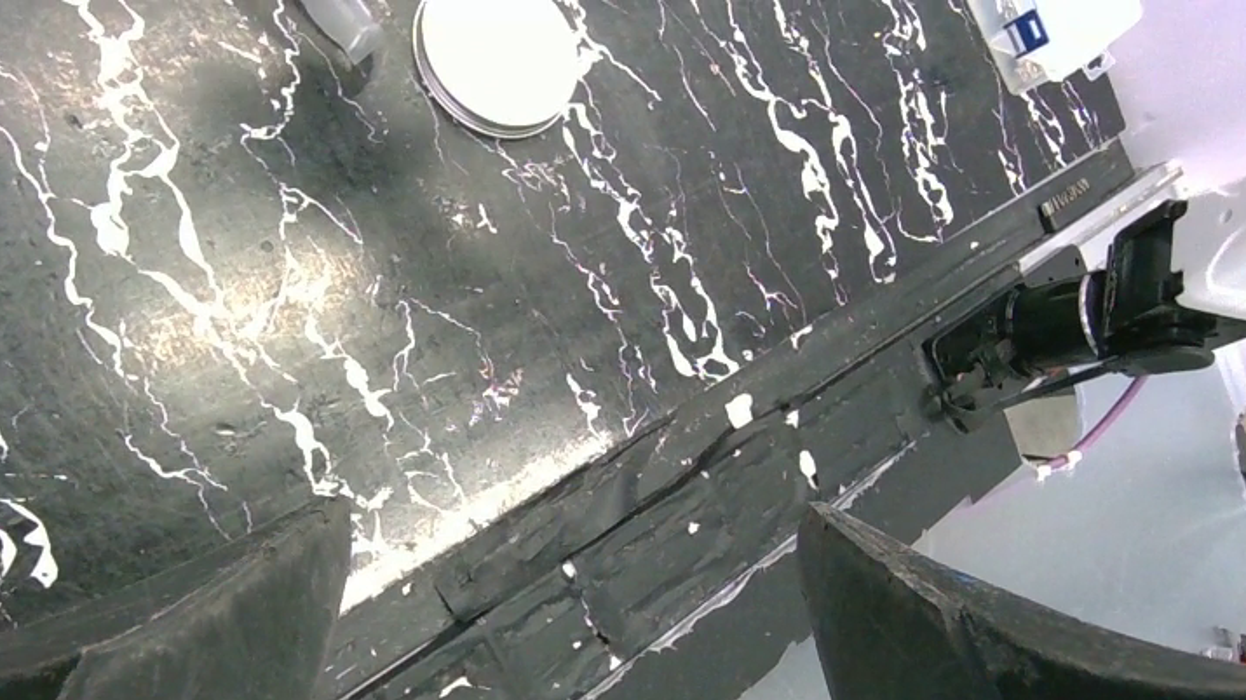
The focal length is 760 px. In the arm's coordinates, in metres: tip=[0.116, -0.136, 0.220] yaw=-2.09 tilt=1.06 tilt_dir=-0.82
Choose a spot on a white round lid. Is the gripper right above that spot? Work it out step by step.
White round lid: at (495, 42)
Going straight down, the gripper lands at: (357, 509)
Gap right in the picture ≈ 0.056 m
Gap up in the picture ≈ 0.229 m
Picture right, in the arm's axes = (cos(yaw), sin(yaw)) = (cos(-2.09), sin(-2.09)) = (-0.496, -0.868)
Picture up, in the arm's axes = (-sin(yaw), cos(yaw)) = (0.868, -0.496)
Move = gap right * picture right + gap up * picture up = 0.056 * (-0.496, -0.868) + 0.229 * (0.868, -0.496) = (0.171, -0.162) m
New position = tip + move = (0.116, -0.136) + (0.171, -0.162) = (0.287, -0.298) m
Length of the move = sqrt(0.171^2 + (-0.162)^2) = 0.236 m
Lined up (within 0.02 m)? 0.236 >= 0.02, so no
